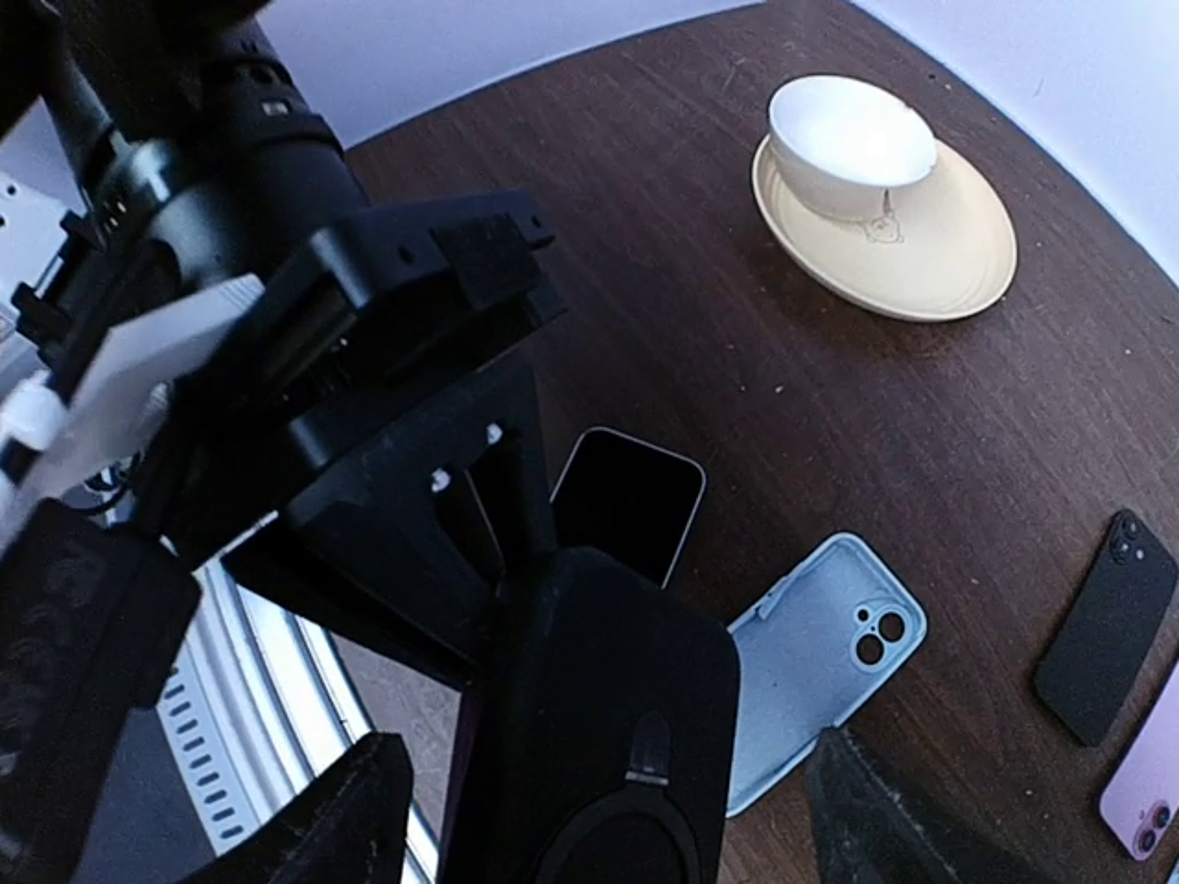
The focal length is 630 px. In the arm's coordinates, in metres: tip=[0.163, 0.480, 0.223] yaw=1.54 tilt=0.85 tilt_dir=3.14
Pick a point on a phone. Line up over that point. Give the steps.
Phone: pixel (629, 496)
Where the gripper would land: (611, 762)
Error right in the picture ~ 0.005 m
Error up in the picture ~ 0.120 m
Picture right, in the arm's axes = (cos(yaw), sin(yaw)) = (cos(1.54), sin(1.54)) = (0.031, 1.000)
Picture up, in the arm's axes = (-sin(yaw), cos(yaw)) = (-1.000, 0.031)
Move = error right * picture right + error up * picture up = 0.005 * (0.031, 1.000) + 0.120 * (-1.000, 0.031) = (-0.120, 0.009) m
Target = tip + move = (0.163, 0.480) + (-0.120, 0.009) = (0.043, 0.489) m
Distance to move = sqrt((-0.120)**2 + 0.009**2) = 0.120 m
Lined up before the move (within 0.02 m)? 0.120 >= 0.02, so no
